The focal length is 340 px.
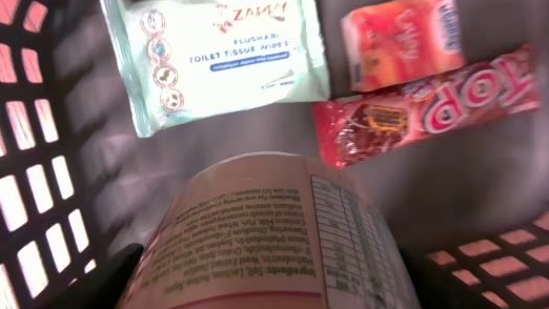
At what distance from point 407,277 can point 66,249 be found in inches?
7.66

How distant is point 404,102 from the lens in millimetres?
239

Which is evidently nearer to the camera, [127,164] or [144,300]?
[144,300]

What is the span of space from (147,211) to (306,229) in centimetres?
20.3

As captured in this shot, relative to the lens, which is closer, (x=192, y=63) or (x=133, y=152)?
(x=192, y=63)

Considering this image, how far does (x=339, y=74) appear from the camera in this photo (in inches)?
9.51

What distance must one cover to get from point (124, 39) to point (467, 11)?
0.781 ft

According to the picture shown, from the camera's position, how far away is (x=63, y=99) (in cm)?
21.1

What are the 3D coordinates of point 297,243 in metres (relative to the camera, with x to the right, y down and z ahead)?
(0.004, 0.016, 0.062)

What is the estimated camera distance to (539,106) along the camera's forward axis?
10.50 inches

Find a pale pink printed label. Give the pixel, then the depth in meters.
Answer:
[276, 228], 0.064 meters

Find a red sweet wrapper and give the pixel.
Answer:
(428, 111)

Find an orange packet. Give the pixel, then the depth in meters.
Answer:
(402, 39), 0.217 meters

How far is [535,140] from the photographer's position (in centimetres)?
27.3

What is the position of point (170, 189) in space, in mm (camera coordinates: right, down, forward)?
(-74, 25, 241)

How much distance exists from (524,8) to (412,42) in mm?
111

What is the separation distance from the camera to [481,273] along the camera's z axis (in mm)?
241

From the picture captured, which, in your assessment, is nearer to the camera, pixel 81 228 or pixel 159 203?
pixel 81 228

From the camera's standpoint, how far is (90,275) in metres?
0.074

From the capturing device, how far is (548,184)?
0.901ft
